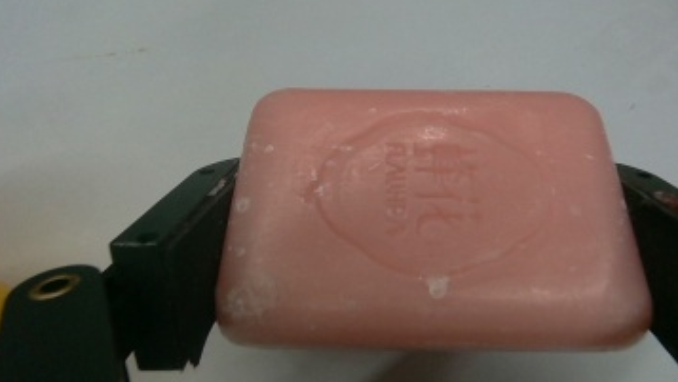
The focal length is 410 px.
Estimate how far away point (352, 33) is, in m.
0.192
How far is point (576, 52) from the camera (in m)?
0.183
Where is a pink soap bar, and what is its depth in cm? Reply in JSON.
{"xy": [430, 232], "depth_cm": 6.5}
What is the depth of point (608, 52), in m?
0.183
